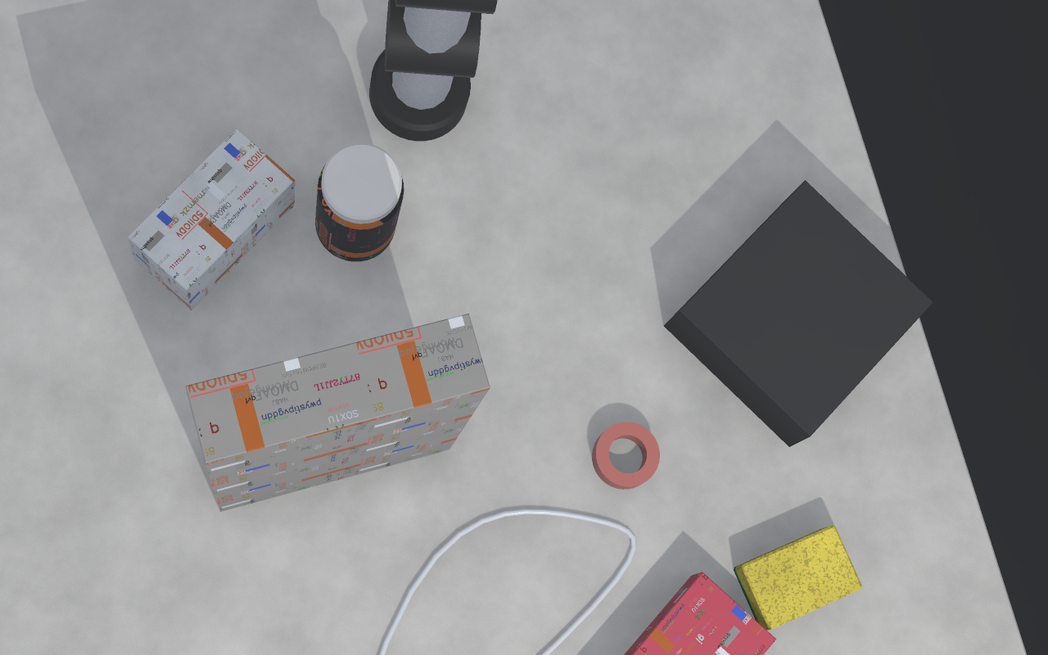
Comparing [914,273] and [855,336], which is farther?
[914,273]

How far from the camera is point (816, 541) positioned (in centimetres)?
142.5

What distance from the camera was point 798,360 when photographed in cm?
142.1

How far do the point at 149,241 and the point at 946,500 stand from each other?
69.9cm

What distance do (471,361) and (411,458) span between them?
283 mm

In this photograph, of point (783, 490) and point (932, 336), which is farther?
point (932, 336)

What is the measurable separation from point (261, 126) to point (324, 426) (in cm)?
42.2

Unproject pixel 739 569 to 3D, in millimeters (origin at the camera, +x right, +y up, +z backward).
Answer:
(177, -198, -1421)

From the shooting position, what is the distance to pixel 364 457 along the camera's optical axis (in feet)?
4.32

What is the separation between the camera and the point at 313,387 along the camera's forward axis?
113.3 centimetres

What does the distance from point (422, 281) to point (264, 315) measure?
0.13 m

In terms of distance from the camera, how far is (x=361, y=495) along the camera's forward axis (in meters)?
1.41

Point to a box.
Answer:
[338,411]

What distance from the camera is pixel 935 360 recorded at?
5.942ft

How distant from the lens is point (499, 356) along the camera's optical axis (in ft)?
4.76

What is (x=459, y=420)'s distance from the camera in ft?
4.16

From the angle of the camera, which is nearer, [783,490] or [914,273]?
[783,490]

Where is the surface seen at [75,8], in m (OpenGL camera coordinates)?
(-0.379, 0.270, -1.466)
